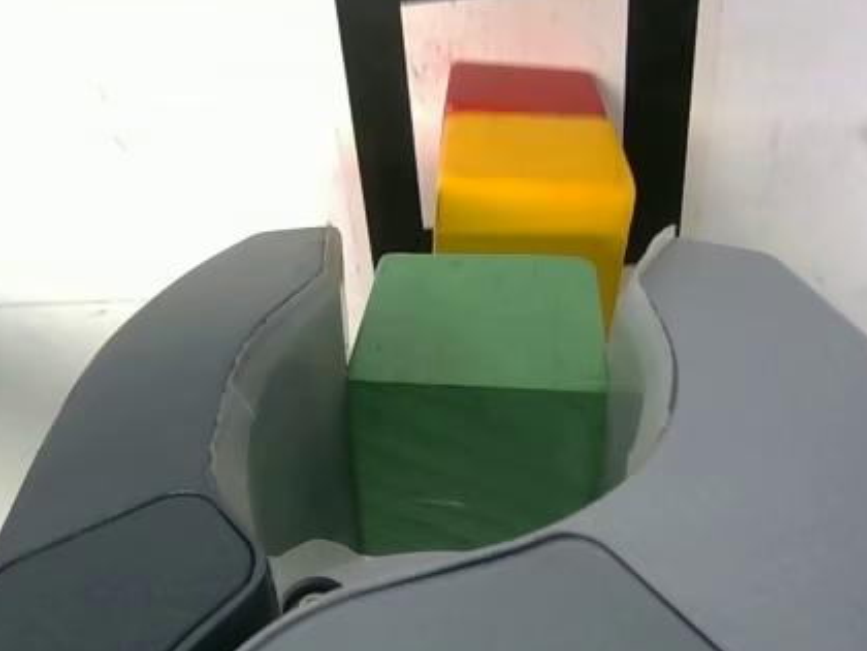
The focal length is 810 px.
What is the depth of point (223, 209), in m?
0.269
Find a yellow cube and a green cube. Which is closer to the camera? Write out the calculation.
Yellow cube: at (529, 184), depth: about 16.2 cm
Green cube: at (453, 455), depth: about 11.6 cm
Compare the depths: 11.6 < 16.2
Closer: green cube
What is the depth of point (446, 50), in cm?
23.0
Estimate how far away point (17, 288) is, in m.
0.300
